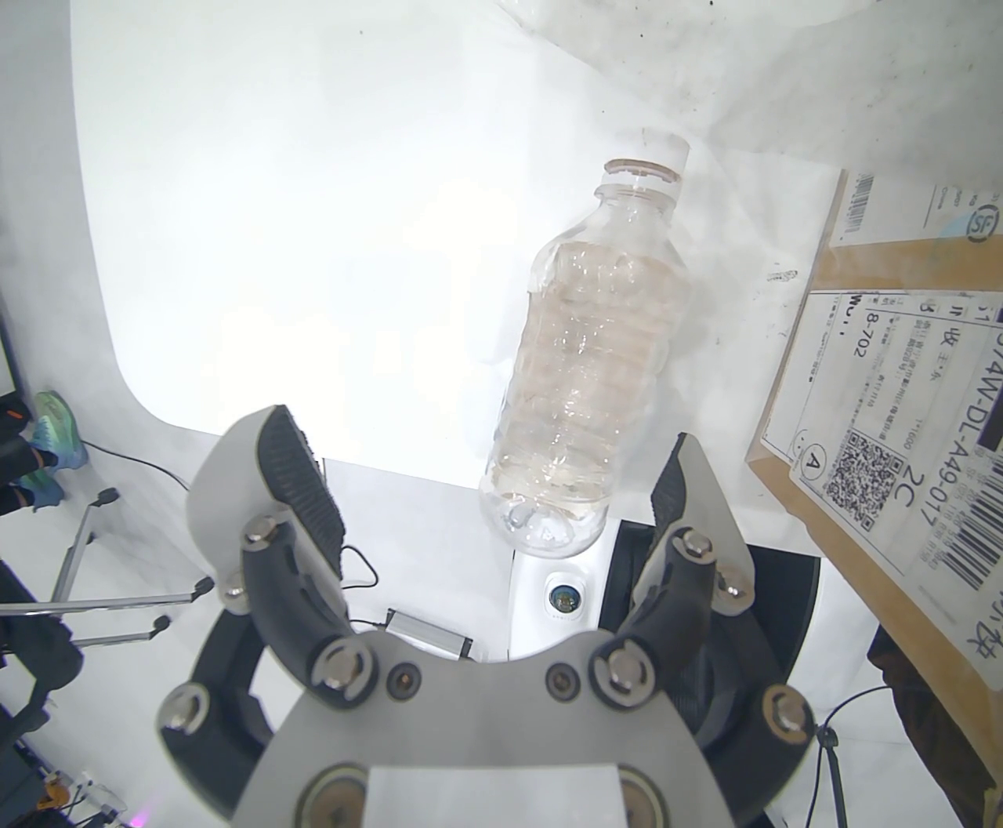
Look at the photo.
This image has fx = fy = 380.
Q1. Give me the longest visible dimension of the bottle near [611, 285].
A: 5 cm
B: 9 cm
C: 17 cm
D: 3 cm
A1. C

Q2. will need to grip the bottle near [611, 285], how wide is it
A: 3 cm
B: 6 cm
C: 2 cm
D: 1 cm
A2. B

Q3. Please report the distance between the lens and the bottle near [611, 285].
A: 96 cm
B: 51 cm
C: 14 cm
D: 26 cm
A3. C

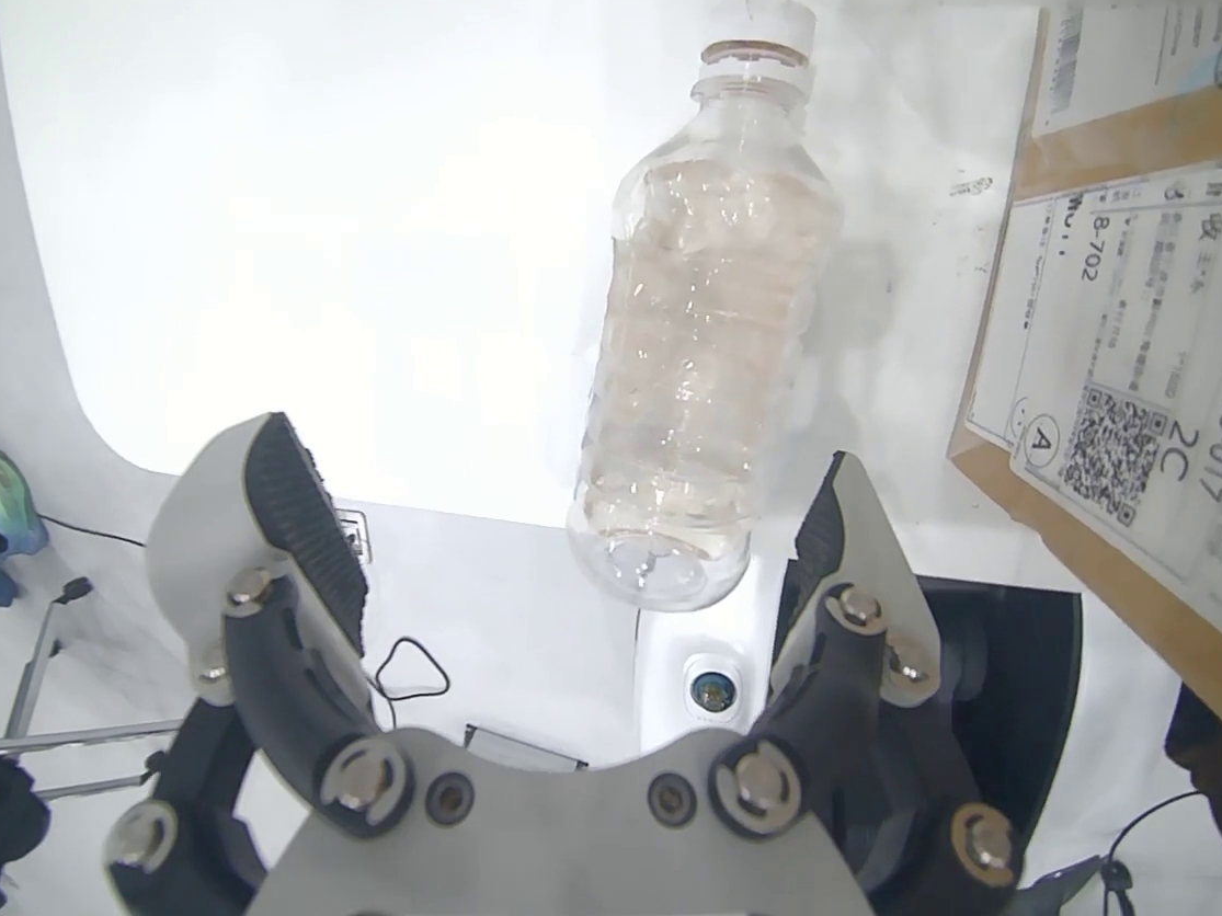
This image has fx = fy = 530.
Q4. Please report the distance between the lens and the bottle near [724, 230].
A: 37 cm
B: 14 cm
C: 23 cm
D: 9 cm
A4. B

